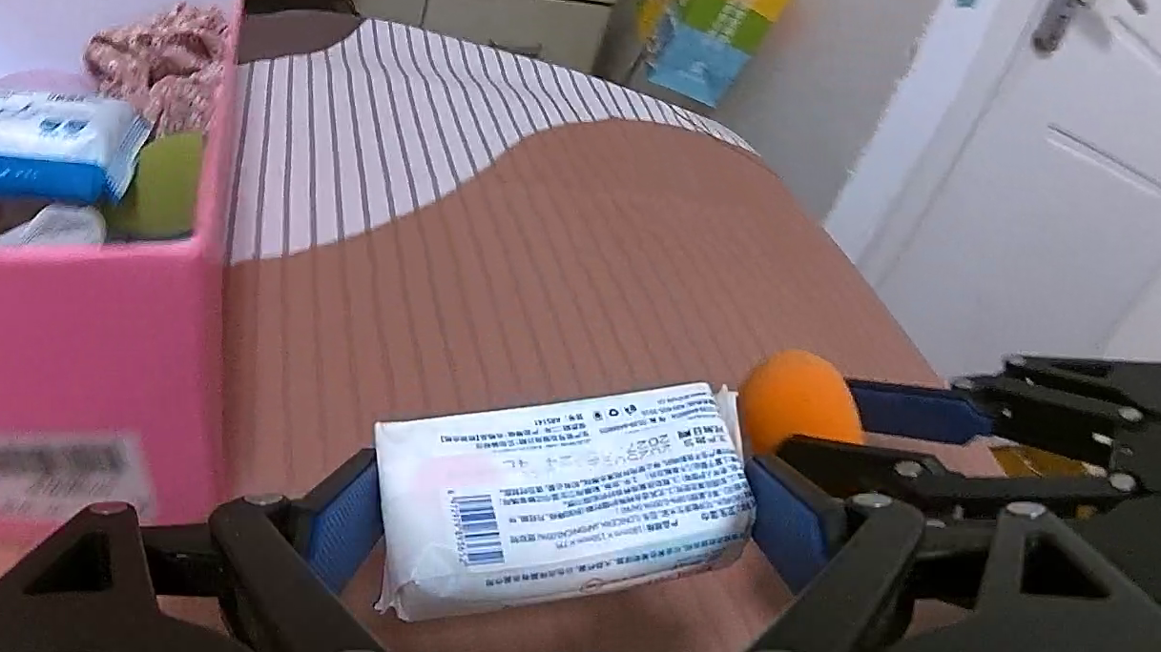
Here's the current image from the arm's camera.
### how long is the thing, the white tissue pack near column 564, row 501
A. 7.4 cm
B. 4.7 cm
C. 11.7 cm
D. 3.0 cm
A. 7.4 cm

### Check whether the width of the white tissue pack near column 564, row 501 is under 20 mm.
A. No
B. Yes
A. No

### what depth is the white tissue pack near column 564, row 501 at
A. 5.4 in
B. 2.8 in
A. 5.4 in

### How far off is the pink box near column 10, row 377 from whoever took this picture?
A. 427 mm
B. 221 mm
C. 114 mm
C. 114 mm

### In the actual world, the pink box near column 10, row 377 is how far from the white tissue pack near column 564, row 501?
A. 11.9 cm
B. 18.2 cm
A. 11.9 cm

